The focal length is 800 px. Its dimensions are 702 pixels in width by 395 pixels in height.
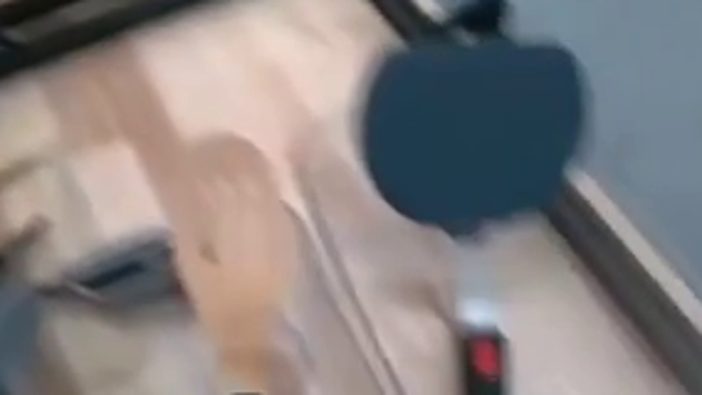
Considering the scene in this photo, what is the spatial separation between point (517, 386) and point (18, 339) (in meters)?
0.304

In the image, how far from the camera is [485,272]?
20.25 inches

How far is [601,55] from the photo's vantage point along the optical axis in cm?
185.9

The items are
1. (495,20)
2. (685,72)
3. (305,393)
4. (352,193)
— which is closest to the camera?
(305,393)

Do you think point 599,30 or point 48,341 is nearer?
point 48,341

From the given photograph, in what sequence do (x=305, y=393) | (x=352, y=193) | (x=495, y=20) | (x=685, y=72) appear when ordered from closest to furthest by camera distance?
(x=305, y=393)
(x=352, y=193)
(x=495, y=20)
(x=685, y=72)

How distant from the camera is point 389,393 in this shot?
0.468 meters

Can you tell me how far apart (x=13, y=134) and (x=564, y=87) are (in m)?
0.393

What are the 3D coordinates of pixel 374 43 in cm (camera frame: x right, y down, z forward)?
(1.7, -11.8, 64.5)

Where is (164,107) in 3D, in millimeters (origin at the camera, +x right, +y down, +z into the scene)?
(-142, -67, 609)

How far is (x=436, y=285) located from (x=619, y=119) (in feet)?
4.409

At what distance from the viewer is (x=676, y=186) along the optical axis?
1.635 m

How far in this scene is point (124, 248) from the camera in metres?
0.517

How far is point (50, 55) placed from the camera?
0.639 m

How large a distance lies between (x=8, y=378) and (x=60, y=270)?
8.5 cm

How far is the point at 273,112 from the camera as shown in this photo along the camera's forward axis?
604mm

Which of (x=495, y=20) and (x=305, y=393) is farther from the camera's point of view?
(x=495, y=20)

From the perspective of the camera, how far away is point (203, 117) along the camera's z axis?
60.2 cm

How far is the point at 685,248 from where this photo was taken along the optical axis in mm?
1544

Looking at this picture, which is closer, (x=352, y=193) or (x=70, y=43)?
(x=352, y=193)

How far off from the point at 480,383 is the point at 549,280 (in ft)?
0.386

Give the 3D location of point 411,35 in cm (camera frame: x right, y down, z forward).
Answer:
(4.4, -12.1, 63.2)

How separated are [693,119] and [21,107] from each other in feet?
4.885
